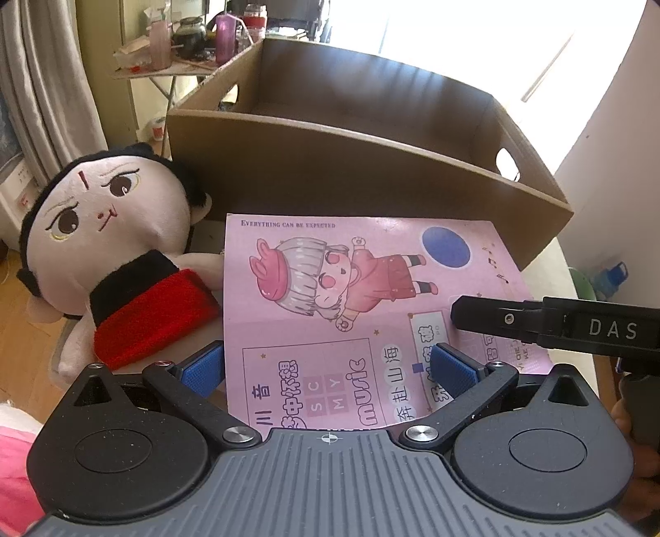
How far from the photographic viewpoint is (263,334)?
0.136m

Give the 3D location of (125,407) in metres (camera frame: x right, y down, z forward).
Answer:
(-0.055, 0.032, 0.066)

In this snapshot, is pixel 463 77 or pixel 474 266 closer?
pixel 474 266

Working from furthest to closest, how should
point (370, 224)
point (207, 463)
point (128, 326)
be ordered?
point (370, 224)
point (128, 326)
point (207, 463)

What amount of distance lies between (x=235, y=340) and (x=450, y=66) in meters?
2.149

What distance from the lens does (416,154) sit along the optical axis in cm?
18.6

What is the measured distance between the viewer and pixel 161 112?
98.1cm

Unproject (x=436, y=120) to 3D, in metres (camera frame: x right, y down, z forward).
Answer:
(0.144, -0.231, 0.373)

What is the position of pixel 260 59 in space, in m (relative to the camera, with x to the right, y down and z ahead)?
(-0.094, -0.305, 0.330)

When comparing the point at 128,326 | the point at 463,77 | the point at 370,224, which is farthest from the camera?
the point at 463,77

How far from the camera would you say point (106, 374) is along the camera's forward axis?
0.263 ft

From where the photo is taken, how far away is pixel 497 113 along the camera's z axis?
1.085ft

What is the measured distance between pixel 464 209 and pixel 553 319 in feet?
0.425

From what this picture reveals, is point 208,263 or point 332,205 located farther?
point 332,205

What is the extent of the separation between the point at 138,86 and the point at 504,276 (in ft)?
4.112

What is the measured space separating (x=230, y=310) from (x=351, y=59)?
0.362 m

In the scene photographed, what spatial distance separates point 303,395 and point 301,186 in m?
0.150

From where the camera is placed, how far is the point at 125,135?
97.0 centimetres

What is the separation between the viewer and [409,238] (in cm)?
18.1

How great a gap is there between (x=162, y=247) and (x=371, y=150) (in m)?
0.139

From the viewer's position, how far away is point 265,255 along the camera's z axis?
0.503ft

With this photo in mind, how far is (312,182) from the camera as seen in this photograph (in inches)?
8.44

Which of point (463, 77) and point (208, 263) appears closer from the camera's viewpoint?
point (208, 263)
